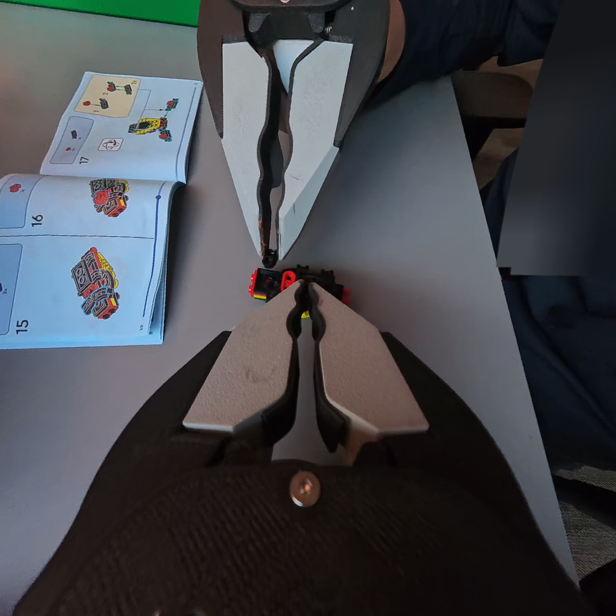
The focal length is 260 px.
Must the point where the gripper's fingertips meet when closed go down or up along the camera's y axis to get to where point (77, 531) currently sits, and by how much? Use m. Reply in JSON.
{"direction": "down", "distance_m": 0.056}

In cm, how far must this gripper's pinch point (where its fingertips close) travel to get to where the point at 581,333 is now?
19.8

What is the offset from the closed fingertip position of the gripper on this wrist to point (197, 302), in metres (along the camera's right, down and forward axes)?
(-0.072, 0.012, 0.017)

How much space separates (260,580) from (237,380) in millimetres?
44

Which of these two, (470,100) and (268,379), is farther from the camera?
(470,100)

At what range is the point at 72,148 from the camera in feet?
0.668

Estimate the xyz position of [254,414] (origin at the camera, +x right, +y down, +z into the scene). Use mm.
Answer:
(-14, 28, 67)

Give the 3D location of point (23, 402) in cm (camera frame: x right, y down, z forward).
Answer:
(-15.3, 5.1, 13.9)

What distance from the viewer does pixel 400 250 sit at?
0.658ft

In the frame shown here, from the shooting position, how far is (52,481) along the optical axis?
0.419 ft

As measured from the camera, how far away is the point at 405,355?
0.281ft

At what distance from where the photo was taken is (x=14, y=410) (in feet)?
0.449

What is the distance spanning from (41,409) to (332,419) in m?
0.166

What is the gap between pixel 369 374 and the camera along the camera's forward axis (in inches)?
3.09

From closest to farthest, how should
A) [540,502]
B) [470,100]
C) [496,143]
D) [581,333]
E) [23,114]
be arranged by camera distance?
[540,502] → [581,333] → [23,114] → [470,100] → [496,143]

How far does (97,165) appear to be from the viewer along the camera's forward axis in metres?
0.197

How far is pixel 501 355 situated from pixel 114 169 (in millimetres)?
312

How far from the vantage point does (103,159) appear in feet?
0.654

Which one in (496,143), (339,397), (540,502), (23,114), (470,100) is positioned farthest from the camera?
(496,143)

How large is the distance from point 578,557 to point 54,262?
1.309 meters

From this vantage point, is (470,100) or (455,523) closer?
(455,523)

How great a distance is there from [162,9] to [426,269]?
0.381 meters

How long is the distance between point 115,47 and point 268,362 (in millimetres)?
376

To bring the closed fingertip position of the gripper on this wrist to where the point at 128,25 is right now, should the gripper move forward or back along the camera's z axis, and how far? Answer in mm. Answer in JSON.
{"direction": "forward", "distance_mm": 123}

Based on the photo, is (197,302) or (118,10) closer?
(197,302)

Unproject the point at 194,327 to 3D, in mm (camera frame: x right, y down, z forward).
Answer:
(-72, 12, 163)

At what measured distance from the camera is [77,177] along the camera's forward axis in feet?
0.577
